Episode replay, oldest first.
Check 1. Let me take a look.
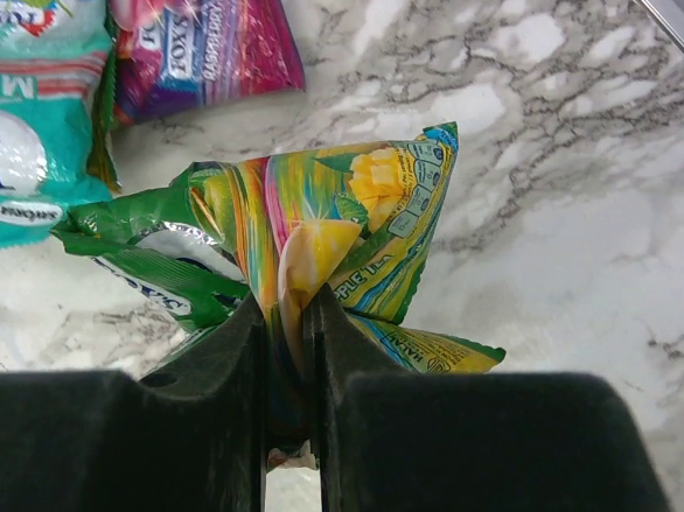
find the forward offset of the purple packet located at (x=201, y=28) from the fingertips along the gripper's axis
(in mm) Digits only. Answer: 112
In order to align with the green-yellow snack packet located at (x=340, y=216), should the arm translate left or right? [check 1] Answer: right
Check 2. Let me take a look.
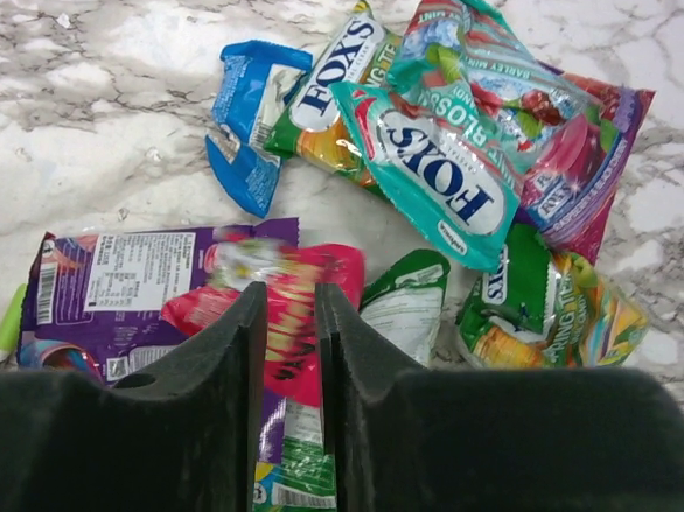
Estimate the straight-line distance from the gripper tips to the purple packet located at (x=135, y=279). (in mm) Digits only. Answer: 152
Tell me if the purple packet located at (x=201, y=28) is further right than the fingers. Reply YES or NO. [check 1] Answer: NO
